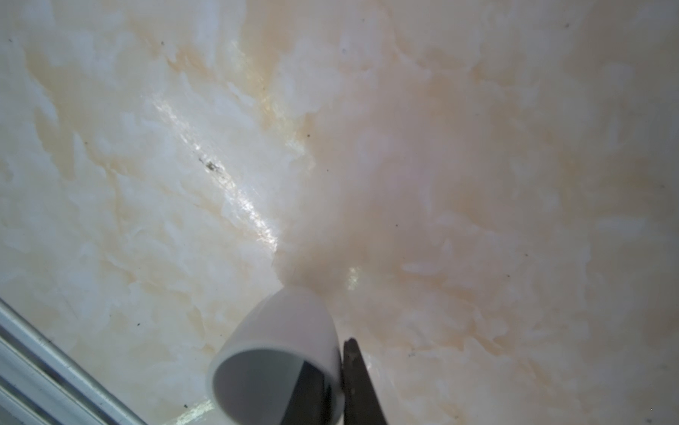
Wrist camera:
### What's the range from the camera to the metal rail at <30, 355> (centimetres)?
14.3cm

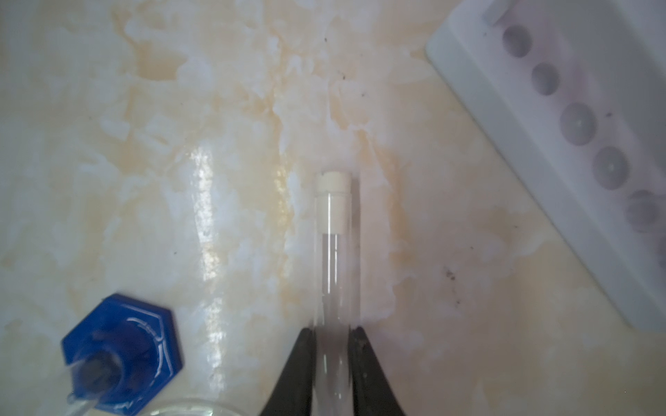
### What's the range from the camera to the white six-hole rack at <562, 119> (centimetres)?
9.0cm

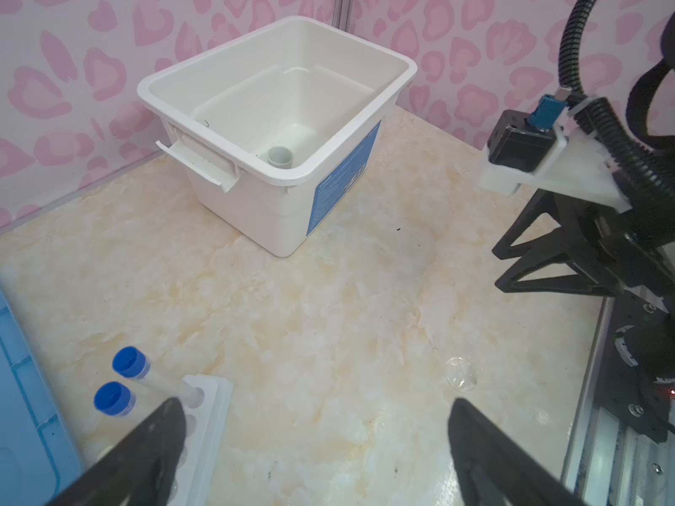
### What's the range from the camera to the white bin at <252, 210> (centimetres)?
34.6cm

